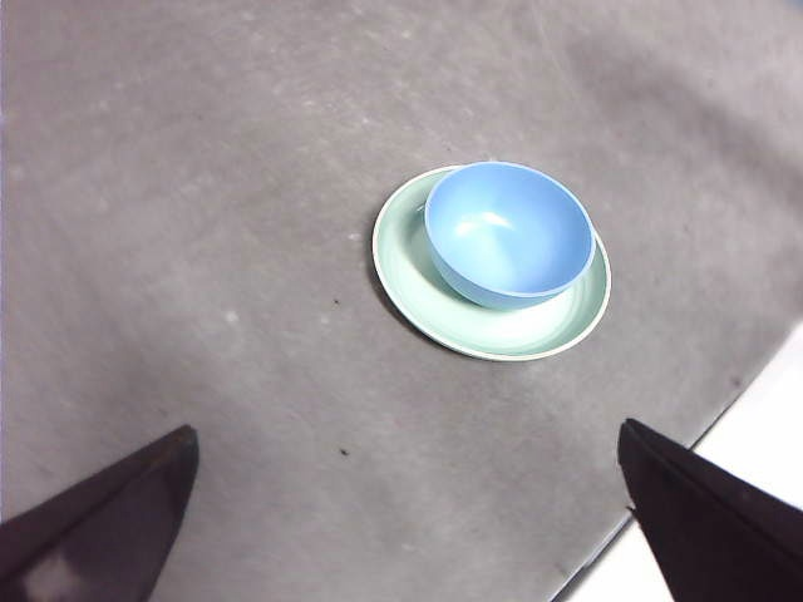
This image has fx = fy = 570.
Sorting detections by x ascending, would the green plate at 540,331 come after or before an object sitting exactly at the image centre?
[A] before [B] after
[B]
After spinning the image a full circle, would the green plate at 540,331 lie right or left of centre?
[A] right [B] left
[A]
